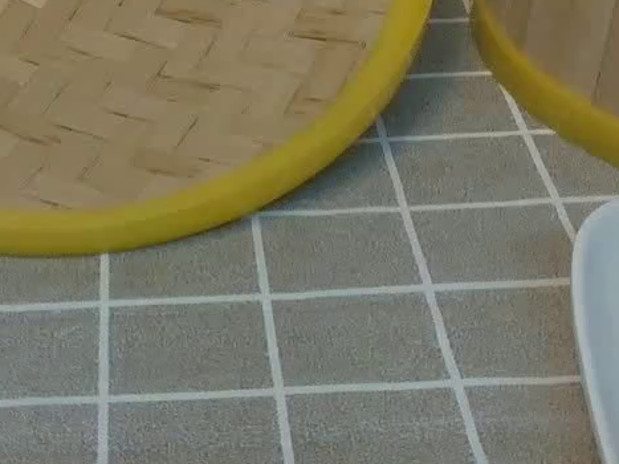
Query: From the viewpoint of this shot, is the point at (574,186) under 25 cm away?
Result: no
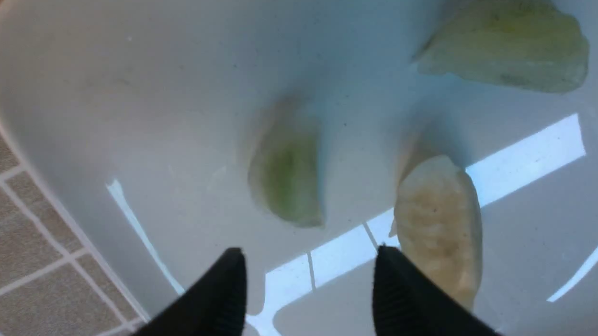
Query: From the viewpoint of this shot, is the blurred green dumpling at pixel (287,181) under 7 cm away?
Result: no
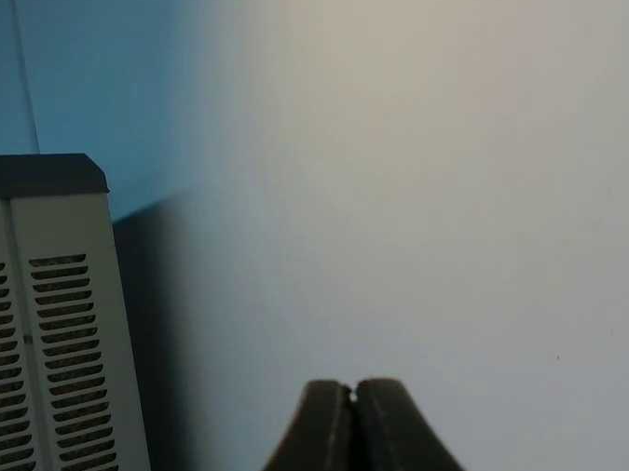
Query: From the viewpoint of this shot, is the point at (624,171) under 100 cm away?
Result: yes
